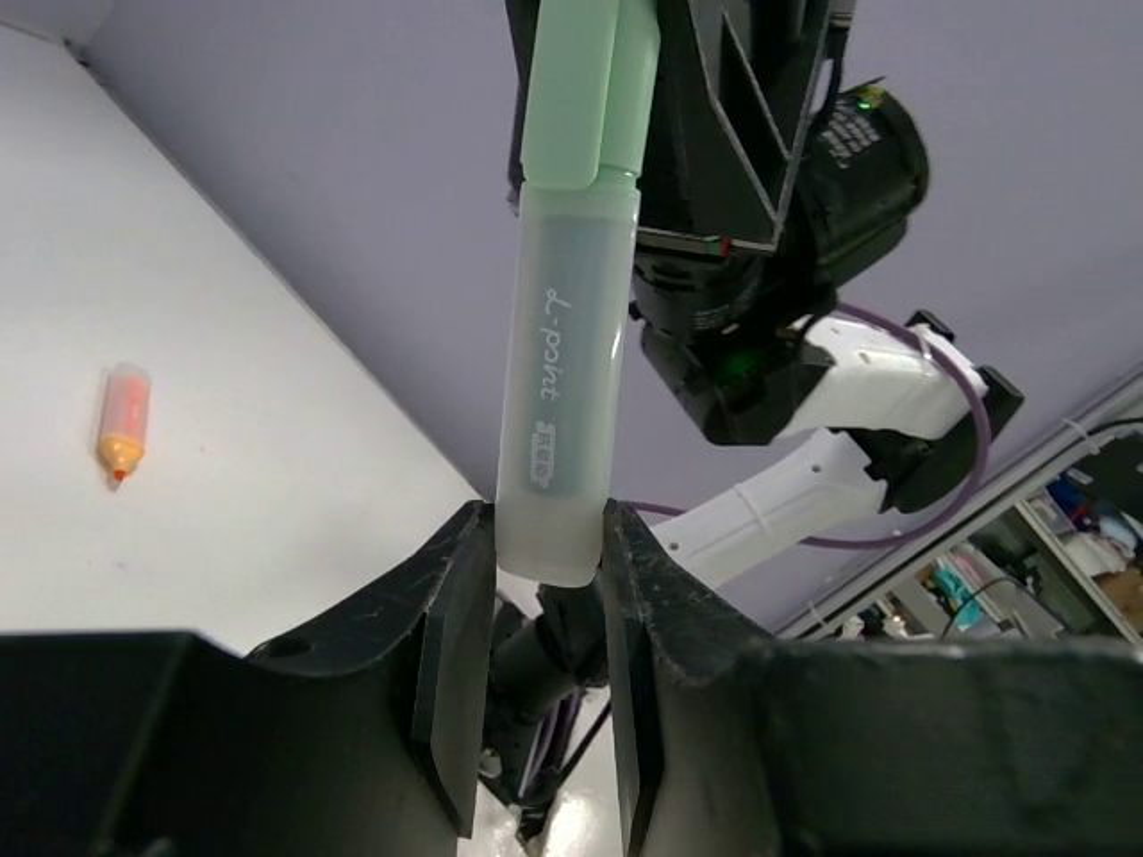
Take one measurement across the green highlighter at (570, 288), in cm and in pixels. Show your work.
Real size ≈ 2.1 cm
Edges: (516, 283), (628, 295)
Apparent size = √((628 − 516)² + (295 − 283)²) = 113 px
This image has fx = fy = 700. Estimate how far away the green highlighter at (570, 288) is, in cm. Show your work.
Distance from the camera = focal length × real size / apparent size = 700 × 2.1 / 113 = 13.0 cm
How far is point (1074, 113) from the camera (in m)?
0.646
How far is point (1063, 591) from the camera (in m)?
3.819
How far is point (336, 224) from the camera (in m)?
0.783
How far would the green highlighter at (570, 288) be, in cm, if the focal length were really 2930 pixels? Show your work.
Distance from the camera = focal length × real size / apparent size = 2930 × 2.1 / 113 = 54.5 cm
